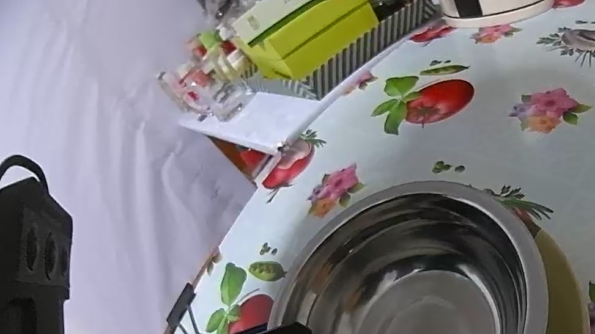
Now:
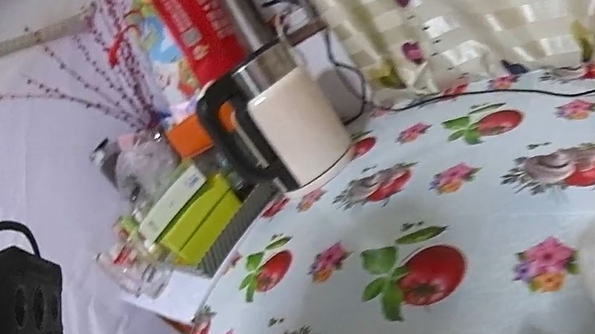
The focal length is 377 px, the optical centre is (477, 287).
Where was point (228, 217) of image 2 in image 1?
[356, 35]
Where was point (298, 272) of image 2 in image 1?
[488, 110]
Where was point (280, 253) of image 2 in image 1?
[451, 81]
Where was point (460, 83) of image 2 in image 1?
out of view
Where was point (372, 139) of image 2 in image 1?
out of view
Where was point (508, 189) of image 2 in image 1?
out of view
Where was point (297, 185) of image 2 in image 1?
[478, 11]
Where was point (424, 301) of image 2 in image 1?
out of view
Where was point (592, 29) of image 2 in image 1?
out of view
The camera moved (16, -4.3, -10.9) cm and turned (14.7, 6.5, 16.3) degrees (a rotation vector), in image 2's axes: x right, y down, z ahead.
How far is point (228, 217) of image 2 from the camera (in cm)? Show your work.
In image 1: (356, 35)
Lens distortion: too large to triangulate
Depth ≈ 55.7 cm
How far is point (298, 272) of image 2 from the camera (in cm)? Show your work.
In image 1: (488, 110)
Lens distortion: too large to triangulate
Depth ≈ 41.5 cm
